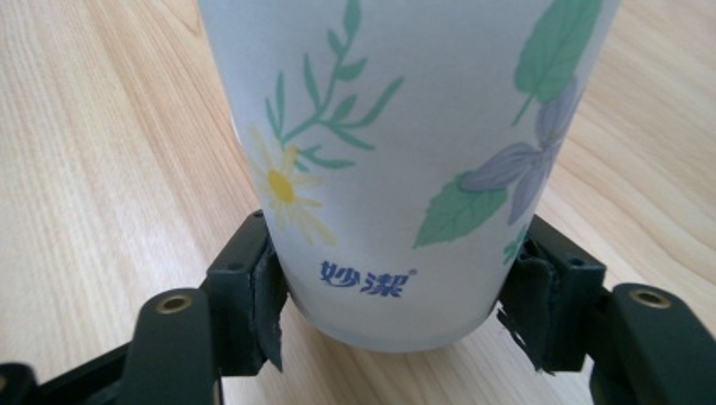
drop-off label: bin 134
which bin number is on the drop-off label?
bin 134

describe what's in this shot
A black two-finger gripper is around a white paper cup printed with flowers and green leaves, above a light wood-grain surface.

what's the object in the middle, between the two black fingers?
It's a white paper cup with a floral print.

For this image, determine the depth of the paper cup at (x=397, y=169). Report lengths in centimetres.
4.6 centimeters

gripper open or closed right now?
Closed around the cup

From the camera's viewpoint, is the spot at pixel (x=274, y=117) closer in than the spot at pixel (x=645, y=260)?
yes

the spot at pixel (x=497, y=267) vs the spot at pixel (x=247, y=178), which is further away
the spot at pixel (x=247, y=178)

